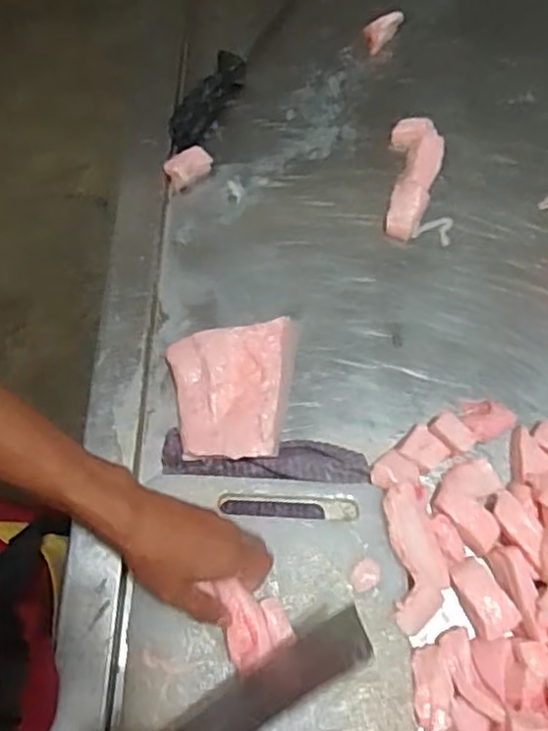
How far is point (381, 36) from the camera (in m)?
0.78
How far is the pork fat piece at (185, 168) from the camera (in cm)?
73.1
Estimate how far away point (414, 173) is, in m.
0.71
